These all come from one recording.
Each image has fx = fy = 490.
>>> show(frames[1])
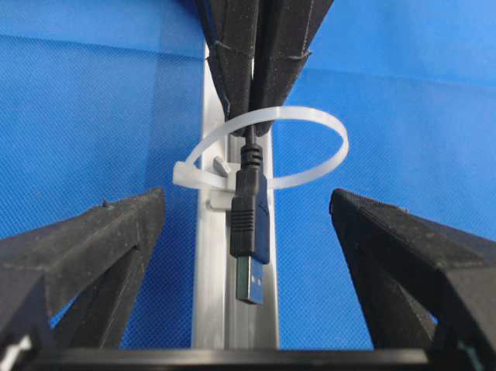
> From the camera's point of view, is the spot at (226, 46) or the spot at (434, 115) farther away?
spot at (434, 115)
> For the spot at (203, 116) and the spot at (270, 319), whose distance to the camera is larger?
spot at (203, 116)
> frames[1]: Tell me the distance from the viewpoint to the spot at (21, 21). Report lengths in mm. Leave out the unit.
253
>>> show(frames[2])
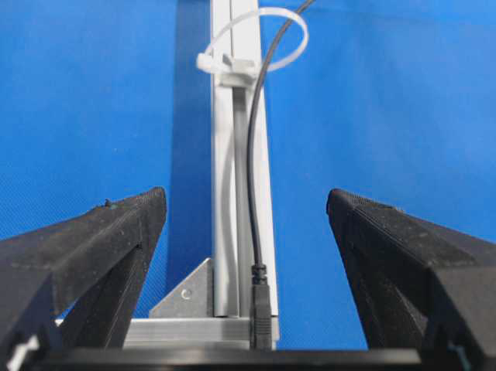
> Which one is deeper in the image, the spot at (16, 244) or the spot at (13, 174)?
spot at (13, 174)
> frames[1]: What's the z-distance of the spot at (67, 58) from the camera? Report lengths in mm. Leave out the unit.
246
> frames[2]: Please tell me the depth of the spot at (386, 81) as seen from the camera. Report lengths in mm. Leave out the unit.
343
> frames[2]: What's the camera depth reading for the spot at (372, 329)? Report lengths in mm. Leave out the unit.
124
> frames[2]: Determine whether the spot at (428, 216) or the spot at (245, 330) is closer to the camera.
spot at (245, 330)
